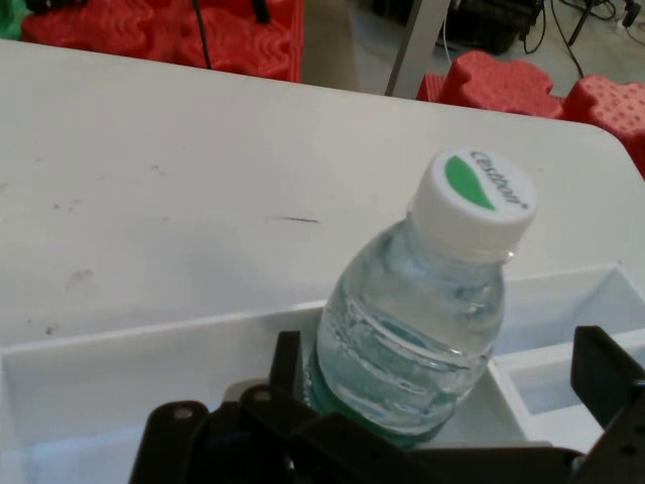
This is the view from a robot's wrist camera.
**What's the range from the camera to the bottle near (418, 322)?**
approximately 18.6 cm

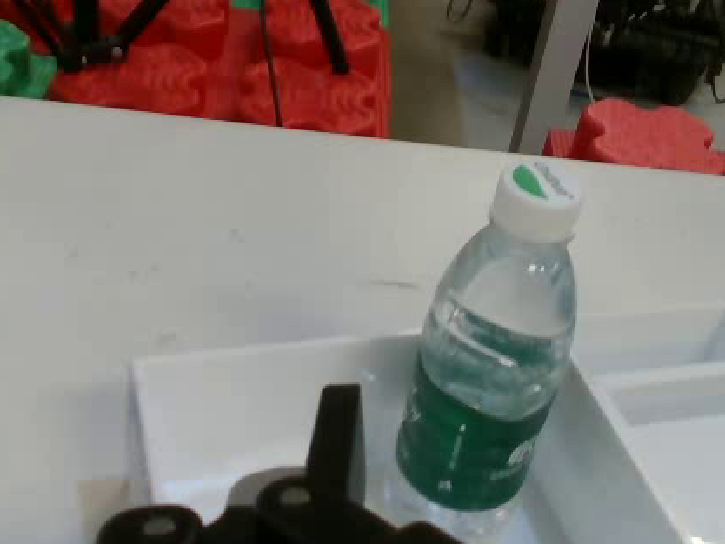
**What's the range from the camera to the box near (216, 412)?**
approximately 46.9 cm

